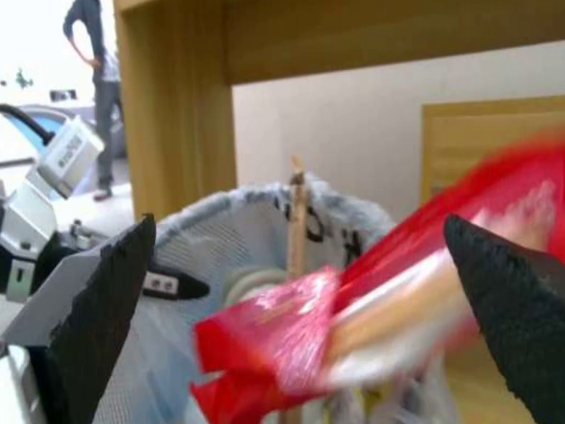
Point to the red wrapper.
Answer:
[272, 331]

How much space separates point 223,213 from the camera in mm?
274

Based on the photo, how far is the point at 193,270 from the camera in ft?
0.938

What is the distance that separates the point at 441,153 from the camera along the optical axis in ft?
1.630

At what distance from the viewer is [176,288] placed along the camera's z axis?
0.934 feet

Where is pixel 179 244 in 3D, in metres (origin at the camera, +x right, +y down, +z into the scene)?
(-0.081, 0.019, 0.277)

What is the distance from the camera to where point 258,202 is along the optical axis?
0.899 ft

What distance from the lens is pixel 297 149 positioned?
131.7 centimetres

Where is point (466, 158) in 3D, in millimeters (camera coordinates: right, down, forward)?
(249, -54, 485)

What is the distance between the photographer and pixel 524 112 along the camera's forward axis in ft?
1.483

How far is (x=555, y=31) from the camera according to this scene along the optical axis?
64.8 centimetres
